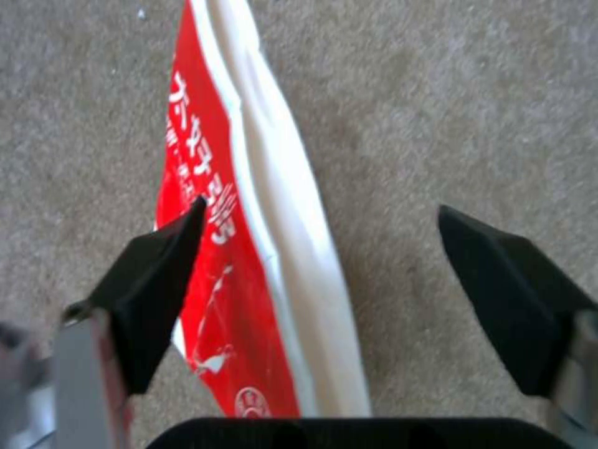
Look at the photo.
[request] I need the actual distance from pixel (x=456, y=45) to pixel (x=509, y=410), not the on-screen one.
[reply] 172 millimeters.
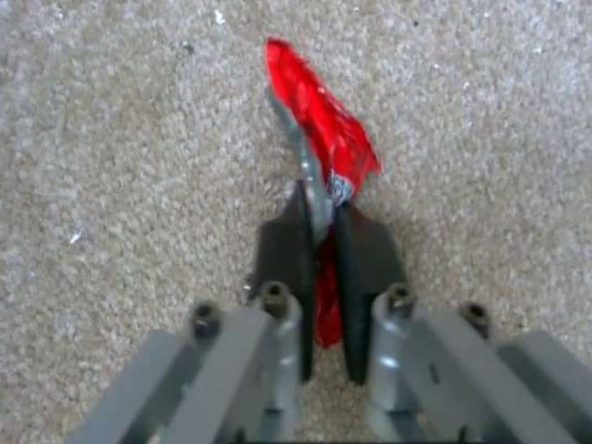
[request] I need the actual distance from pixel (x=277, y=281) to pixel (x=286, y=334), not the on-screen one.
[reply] 14 millimeters.
